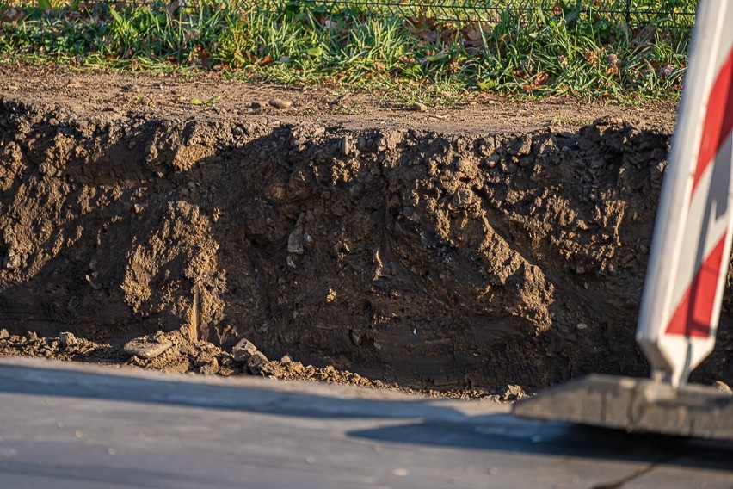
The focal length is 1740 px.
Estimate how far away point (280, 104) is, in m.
13.117
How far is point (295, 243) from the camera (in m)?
11.398
